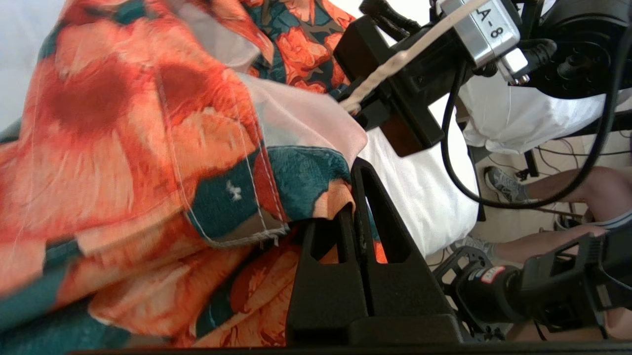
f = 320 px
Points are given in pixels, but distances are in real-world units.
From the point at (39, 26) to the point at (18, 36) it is 2.0 cm.
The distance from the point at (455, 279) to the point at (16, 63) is 58.9 cm.
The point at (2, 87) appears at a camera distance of 27.1 cm.
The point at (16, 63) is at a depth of 27.7 cm.
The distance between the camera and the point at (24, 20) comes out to 28.5 cm.
